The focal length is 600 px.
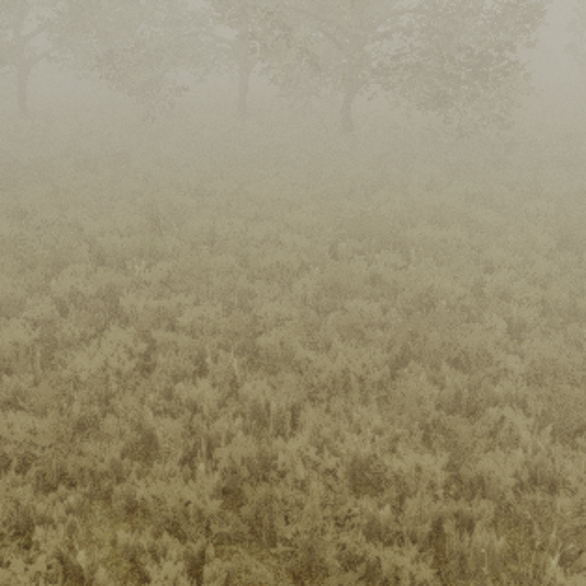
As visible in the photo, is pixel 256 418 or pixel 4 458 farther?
pixel 256 418

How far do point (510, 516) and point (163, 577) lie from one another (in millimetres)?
2911

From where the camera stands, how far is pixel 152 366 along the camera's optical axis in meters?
7.37

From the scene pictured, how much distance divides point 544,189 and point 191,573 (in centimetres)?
1117

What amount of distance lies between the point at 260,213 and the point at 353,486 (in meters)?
7.05

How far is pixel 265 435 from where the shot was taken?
21.0 feet

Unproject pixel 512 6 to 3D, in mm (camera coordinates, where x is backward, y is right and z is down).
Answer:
(-15836, 6000, -7897)

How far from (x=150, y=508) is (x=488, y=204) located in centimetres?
987

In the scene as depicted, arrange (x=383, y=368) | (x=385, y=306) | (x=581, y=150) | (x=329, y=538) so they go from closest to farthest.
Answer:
(x=329, y=538) → (x=383, y=368) → (x=385, y=306) → (x=581, y=150)

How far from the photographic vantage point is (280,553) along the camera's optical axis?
511 cm

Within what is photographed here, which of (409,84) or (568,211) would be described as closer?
(568,211)

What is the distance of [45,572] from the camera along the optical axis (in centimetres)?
443

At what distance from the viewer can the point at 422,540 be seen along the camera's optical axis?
5204 millimetres

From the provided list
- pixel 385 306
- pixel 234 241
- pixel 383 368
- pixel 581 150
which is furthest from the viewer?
pixel 581 150

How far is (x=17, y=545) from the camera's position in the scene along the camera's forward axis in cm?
521

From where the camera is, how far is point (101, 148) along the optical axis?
17.4 meters

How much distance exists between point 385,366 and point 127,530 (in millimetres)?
3245

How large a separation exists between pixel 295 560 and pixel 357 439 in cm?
112

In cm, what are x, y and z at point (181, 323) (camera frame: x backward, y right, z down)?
(-758, -142, 34)

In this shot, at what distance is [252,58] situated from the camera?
24.6m

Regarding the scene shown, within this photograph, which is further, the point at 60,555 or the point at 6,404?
the point at 6,404

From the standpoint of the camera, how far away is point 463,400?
6.66 metres

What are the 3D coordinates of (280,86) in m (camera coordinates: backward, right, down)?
(-20.85, -0.46, -7.57)
